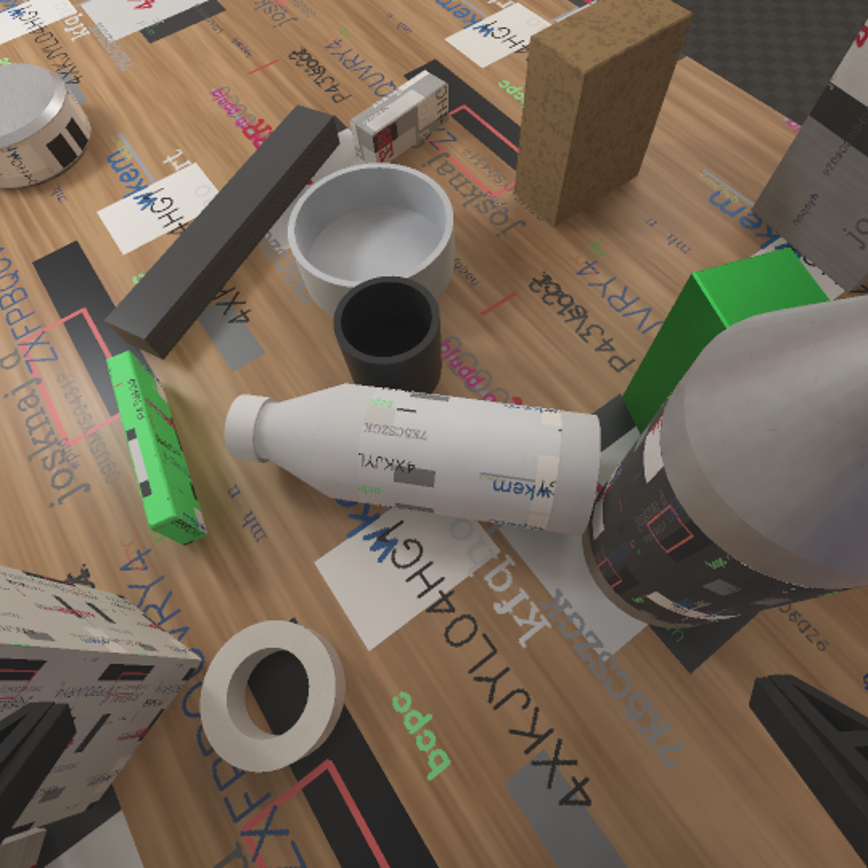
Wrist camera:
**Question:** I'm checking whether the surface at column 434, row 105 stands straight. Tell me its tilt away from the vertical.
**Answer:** Roughly 1°

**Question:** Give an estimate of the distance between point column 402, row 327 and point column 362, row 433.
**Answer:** Roughly 3.6 in

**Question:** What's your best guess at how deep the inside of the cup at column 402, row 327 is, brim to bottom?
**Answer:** Roughly 1.6 in

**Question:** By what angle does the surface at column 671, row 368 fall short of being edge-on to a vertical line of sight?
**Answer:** Roughly 0°

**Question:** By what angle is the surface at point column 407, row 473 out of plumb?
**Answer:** Roughly 47°

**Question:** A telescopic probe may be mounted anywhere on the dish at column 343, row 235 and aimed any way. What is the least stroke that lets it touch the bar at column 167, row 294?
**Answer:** Roughly 1.2 in

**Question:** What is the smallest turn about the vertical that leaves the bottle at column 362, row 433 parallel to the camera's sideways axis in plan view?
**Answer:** Roughly 10°

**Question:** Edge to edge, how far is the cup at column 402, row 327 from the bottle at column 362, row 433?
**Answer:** Roughly 0.2 in

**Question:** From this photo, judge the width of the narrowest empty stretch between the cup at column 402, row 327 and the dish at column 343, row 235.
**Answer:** Roughly 0.2 in

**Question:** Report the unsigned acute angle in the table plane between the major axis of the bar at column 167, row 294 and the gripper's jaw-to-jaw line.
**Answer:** Roughly 61°

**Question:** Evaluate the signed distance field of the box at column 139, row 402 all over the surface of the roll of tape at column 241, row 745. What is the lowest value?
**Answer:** Roughly 2.1 in

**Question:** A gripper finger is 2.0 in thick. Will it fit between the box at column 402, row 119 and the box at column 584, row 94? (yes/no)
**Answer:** Yes

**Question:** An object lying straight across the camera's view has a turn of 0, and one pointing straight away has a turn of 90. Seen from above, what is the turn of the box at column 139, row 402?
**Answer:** Roughly 64°

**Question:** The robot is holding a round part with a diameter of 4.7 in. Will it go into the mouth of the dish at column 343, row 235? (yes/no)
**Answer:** No

